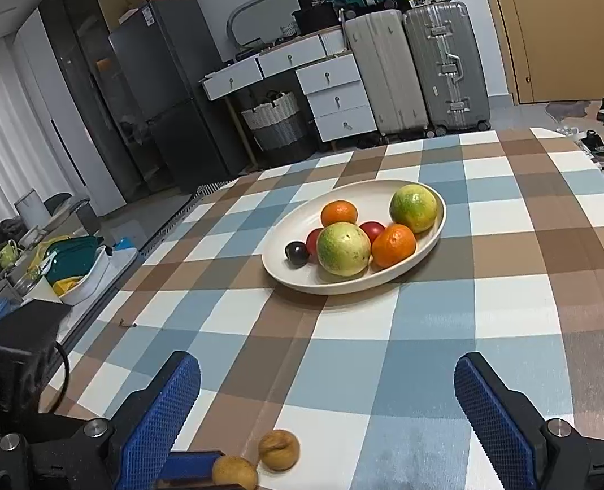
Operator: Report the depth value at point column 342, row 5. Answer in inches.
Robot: The depth is 62.6 inches.
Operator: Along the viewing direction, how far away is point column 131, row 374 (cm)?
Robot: The depth is 31.9 centimeters.
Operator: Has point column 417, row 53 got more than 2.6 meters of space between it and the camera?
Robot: no
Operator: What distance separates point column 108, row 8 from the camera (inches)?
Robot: Around 73.9 inches.
